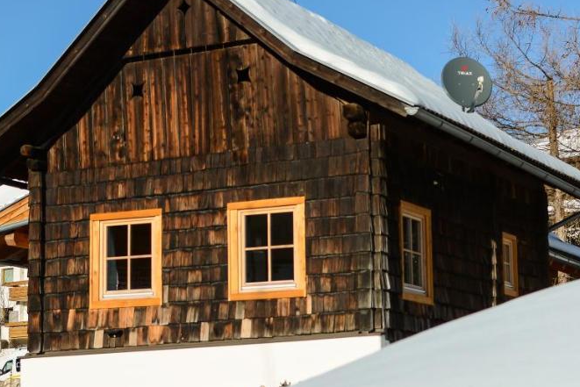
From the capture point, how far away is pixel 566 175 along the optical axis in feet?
61.8

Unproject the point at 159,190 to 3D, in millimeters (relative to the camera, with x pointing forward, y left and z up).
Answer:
(15399, 1664, 34)

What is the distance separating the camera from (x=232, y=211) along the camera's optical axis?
14923 millimetres

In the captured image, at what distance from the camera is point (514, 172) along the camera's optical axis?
19.0m

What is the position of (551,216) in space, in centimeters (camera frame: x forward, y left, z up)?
(3376, -723, -63)

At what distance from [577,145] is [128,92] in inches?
642

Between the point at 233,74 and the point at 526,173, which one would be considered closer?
the point at 233,74

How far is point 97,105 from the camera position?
1596 centimetres

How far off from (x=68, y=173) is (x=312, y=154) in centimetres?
348

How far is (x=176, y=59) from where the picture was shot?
15.6 metres

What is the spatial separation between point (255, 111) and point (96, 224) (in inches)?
102

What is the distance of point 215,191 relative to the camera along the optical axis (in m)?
15.1

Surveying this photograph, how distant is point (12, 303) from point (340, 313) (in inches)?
1502

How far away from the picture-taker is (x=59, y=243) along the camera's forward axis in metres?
15.8

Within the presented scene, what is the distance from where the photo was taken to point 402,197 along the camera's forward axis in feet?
49.4

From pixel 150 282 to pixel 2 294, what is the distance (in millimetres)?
37100

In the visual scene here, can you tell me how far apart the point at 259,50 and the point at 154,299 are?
3374 millimetres

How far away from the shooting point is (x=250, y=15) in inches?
575

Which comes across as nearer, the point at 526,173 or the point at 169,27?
the point at 169,27

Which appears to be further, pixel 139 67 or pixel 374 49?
pixel 374 49

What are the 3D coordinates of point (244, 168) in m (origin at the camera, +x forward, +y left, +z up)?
(14.98, 0.56, 0.31)
